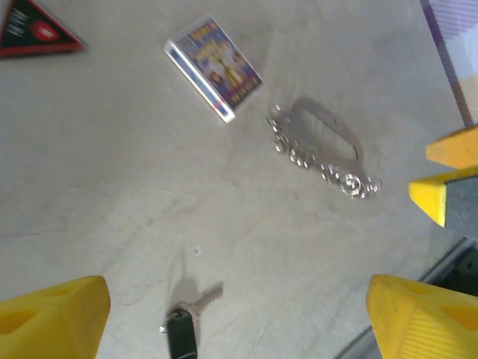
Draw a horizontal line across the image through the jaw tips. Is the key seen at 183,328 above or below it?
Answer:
below
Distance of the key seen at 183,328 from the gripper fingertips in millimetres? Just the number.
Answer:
168
